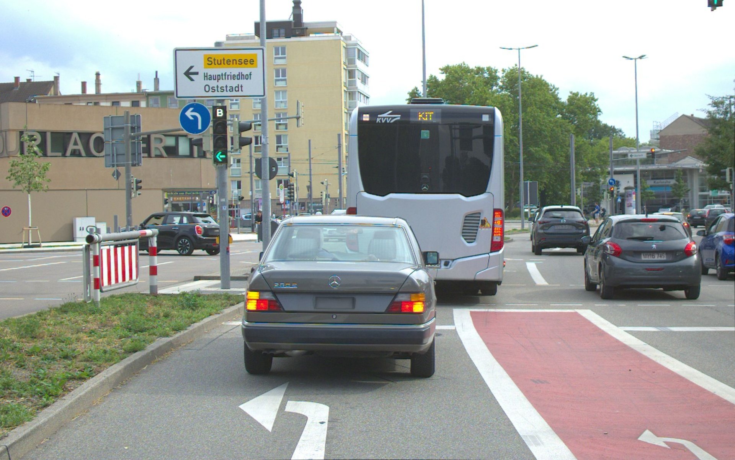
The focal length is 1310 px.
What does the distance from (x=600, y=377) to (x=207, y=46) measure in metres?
14.4

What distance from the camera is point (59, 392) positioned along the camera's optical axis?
957 cm

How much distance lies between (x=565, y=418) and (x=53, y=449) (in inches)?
147

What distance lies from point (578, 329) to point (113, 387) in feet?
26.2

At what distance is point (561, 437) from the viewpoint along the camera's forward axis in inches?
349

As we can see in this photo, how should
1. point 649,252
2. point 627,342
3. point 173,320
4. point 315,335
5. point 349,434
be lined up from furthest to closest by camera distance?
point 649,252 → point 173,320 → point 627,342 → point 315,335 → point 349,434

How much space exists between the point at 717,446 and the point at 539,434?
46.2 inches

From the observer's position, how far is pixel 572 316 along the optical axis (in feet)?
62.1

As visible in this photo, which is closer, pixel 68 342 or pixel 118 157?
pixel 68 342

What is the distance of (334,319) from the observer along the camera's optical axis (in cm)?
1045

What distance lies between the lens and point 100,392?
9.93 metres

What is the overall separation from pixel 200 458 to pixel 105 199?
66715 mm

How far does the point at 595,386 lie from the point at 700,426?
215cm

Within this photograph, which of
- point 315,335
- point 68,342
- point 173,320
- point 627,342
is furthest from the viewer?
point 173,320

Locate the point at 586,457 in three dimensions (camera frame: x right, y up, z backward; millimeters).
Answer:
(1366, -1425, -8103)

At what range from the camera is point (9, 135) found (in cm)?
7239

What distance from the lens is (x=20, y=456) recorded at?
7.65 metres

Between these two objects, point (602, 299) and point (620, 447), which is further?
point (602, 299)

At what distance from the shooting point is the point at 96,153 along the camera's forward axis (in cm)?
7297

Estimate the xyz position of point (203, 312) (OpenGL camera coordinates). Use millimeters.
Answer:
(-2160, -1152, -17503)

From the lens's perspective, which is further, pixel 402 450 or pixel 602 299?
pixel 602 299

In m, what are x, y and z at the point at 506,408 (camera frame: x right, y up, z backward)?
(1.08, -1.39, -10.04)

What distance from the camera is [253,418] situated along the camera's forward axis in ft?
31.0
